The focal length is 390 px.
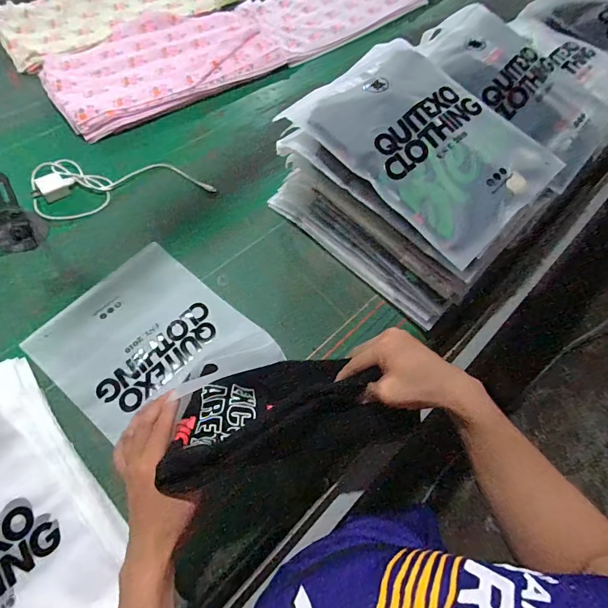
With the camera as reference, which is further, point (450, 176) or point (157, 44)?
point (157, 44)

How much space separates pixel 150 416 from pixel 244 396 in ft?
0.371

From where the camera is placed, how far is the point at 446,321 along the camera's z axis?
0.610m

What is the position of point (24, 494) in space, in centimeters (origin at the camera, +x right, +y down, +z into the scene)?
(-32.6, 22.2, 45.9)

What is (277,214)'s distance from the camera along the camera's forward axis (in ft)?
2.376

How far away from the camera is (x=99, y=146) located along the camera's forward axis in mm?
805

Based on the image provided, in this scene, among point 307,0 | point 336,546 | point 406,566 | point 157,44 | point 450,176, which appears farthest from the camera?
point 307,0

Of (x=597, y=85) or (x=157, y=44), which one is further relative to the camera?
(x=157, y=44)

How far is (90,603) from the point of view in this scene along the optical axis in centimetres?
43.2

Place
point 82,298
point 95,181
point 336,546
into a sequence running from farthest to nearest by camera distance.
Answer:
point 95,181, point 82,298, point 336,546

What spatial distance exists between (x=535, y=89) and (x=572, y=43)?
0.328 metres

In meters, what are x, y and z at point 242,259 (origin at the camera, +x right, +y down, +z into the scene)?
(-0.108, -0.080, 0.700)

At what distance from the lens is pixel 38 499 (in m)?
0.461

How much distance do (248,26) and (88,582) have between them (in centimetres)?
109.6

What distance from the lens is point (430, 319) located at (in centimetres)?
62.8

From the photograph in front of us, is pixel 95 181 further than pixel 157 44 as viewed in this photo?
No

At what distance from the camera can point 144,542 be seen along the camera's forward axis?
1.220 feet

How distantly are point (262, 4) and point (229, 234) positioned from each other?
0.701 meters

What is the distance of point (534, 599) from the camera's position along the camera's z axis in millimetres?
236

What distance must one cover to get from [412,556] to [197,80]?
90.6 centimetres

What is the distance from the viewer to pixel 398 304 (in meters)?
0.659

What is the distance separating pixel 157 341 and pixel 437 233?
1.408 feet

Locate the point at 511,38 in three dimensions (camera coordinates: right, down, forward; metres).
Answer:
(0.352, -0.451, 0.669)
